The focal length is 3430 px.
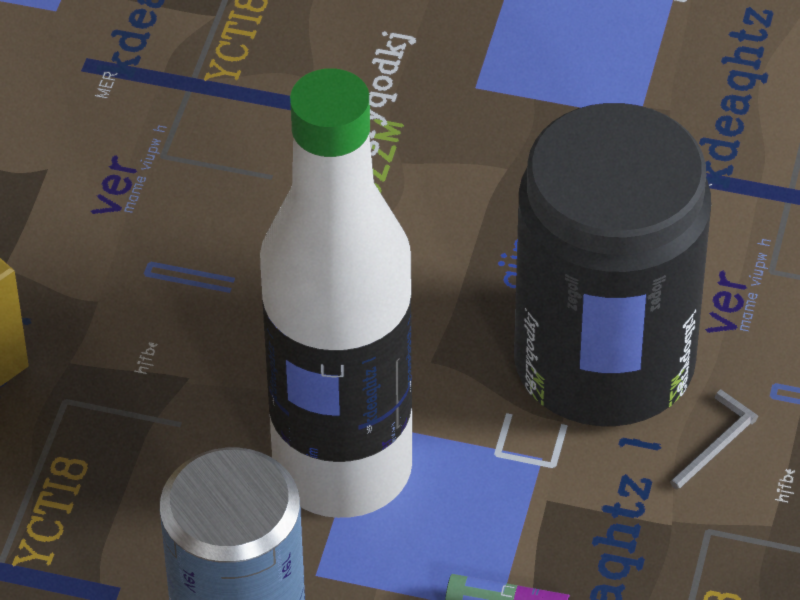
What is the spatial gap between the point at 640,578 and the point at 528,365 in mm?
107

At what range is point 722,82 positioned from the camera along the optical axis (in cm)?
161.0

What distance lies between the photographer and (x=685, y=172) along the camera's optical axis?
1402mm

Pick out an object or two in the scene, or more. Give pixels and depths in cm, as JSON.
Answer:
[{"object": "hex key", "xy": [720, 441], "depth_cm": 147.2}, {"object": "jar", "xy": [610, 264], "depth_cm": 139.5}]

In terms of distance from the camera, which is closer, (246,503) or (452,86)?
(246,503)

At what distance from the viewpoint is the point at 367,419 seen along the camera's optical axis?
140.5 centimetres

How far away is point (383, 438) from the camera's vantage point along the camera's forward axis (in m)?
1.421

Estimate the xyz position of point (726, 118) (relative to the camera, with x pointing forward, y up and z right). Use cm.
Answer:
(159.6, 8.4, 15.2)

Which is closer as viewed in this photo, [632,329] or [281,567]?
[281,567]

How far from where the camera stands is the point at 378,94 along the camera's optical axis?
1.607m

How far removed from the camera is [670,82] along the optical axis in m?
1.610

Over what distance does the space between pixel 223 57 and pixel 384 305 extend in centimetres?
30.2

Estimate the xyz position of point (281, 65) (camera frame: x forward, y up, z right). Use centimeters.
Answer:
(161.9, 11.1, -5.6)

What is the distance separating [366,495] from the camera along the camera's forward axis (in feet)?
4.742

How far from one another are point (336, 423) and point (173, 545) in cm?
13.2

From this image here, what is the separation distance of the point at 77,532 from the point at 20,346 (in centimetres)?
9.3

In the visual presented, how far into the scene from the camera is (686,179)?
139.9 cm

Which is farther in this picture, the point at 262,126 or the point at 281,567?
the point at 262,126
